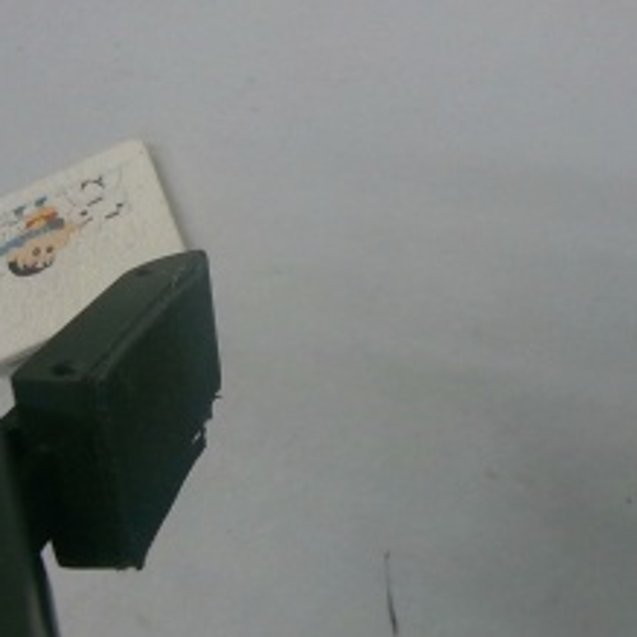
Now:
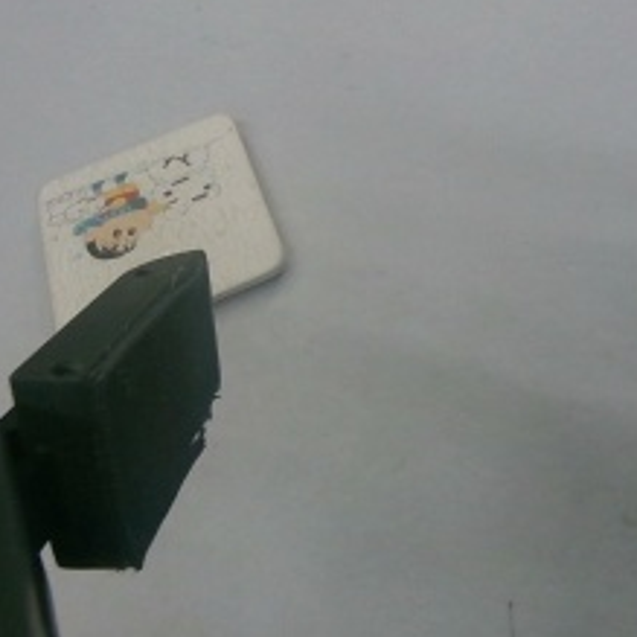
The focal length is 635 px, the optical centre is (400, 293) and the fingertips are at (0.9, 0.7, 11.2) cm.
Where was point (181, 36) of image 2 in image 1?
[100, 70]
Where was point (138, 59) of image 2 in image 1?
[59, 94]
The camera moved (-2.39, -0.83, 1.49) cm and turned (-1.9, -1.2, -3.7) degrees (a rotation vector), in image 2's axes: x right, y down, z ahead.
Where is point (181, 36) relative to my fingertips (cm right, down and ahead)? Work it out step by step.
Same point in image 1: (100, 70)
Lens distortion: small
Without the rotation = (100, 70) rotated by (1.9, 1.2, 3.7) degrees = (128, 30)
Parallax in x = 128 - 181 = -53 px
Pixels from centre = 128 - 400 = -272 px
Depth = (focal length × move right - pixels from centre × move ahead) / parallax = (635 × (-2.39) - (-272) × 1.49) / (-53) = (-1517.65 - (-405.28)) / (-53) = -1112.37 / (-53) = 21.0 cm
Right of the camera = (x - centre x) × depth / focal length = (181 - 400) × 21.0 / 635 = -7.2 cm
Down from the camera = (y - centre y) × depth / focal length = (36 - 293) × 21.0 / 635 = -8.5 cm
From the fingertips = (right, down, depth) - fingertips = (-7.2, -8.5, 21.0) - (0.9, 0.7, 11.2) = (-8.1, -9.2, 9.8) cm
Between the fingers? no
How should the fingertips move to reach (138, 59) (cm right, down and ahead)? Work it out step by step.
Same point in image 1: (59, 94)
Lens distortion: small
Without the rotation = (59, 94) rotated by (1.9, 1.2, 3.7) degrees = (86, 52)
Parallax in x = 86 - 138 = -52 px
Pixels from centre = 86 - 400 = -314 px
Depth = (focal length × move right - pixels from centre × move ahead) / parallax = (635 × (-2.39) - (-314) × 1.49) / (-52) = (-1517.65 - (-467.86)) / (-52) = -1049.79 / (-52) = 20.2 cm
Right of the camera = (x - centre x) × depth / focal length = (138 - 400) × 20.2 / 635 = -8.3 cm
Down from the camera = (y - centre y) × depth / focal length = (59 - 293) × 20.2 / 635 = -7.4 cm
From the fingertips = (right, down, depth) - fingertips = (-8.3, -7.4, 20.2) - (0.9, 0.7, 11.2) = (-9.2, -8.1, 9.0) cm
Between the fingers? no
